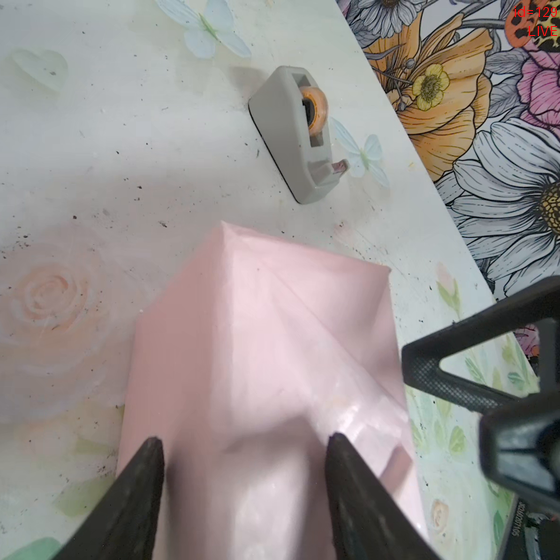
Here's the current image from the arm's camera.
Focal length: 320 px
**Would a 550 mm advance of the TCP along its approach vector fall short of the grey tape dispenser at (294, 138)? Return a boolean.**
False

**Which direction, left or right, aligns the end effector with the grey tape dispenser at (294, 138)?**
right

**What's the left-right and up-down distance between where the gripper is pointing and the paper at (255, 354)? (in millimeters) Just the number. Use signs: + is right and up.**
[4, 26]

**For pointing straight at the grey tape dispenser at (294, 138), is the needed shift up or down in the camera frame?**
up

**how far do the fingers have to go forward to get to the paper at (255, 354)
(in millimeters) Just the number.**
12

